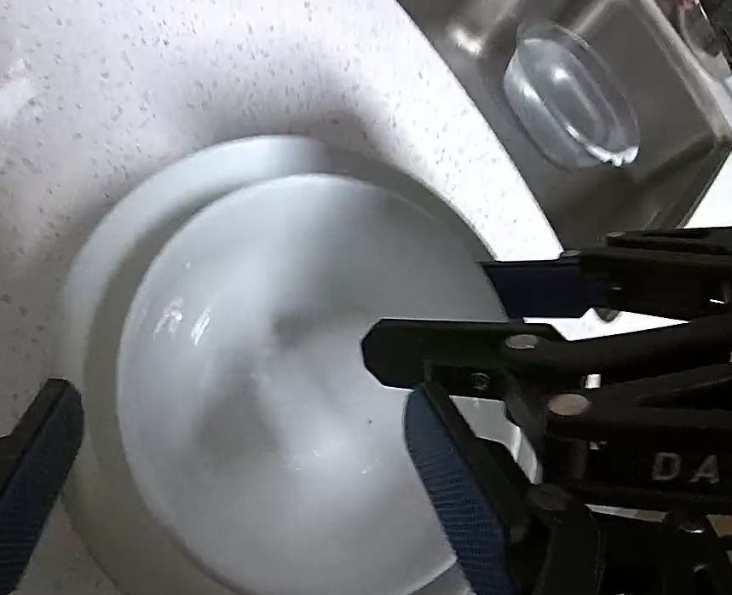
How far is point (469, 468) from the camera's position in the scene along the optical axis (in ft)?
0.292

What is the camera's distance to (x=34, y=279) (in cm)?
19.2

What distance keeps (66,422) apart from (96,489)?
0.028 meters

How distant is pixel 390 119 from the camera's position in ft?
1.033

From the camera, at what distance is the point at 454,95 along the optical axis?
0.350m

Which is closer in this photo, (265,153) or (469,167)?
(265,153)

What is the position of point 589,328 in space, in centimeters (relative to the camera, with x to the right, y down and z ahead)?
(14.6, 2.1, 32.0)

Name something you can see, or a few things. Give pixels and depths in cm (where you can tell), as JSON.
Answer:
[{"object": "larger white plate", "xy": [122, 251], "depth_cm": 12.8}, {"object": "smaller white plate", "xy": [284, 406]}, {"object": "clear glass bowl", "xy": [570, 102]}]

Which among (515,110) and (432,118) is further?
(515,110)

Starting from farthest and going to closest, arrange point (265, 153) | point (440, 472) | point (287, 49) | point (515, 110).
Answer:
point (515, 110) → point (287, 49) → point (265, 153) → point (440, 472)

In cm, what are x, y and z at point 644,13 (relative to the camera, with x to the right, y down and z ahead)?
(60.4, -54.4, 85.3)

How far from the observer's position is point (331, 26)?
1.051ft

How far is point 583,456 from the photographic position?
89mm

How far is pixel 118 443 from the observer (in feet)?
0.374

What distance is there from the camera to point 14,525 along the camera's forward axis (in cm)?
6.4

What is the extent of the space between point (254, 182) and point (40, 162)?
0.134 m

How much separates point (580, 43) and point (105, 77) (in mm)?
1043

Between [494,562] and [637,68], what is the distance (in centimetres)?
114.5
